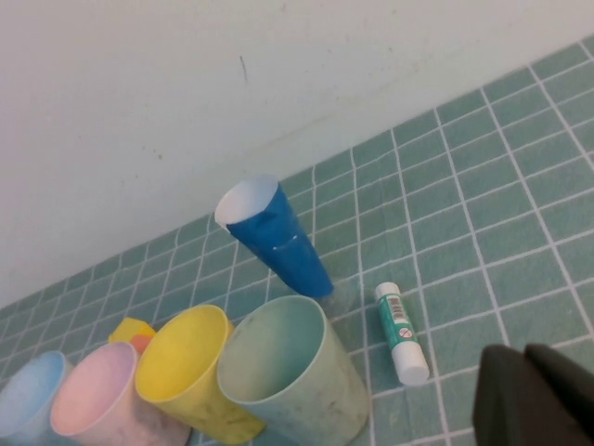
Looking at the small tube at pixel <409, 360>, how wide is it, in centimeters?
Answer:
1.8 centimeters
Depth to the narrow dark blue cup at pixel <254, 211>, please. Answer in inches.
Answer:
16.1 inches
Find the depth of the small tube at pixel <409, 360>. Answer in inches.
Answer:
14.0 inches
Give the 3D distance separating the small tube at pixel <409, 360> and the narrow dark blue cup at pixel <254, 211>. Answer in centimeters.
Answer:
15.0 centimeters
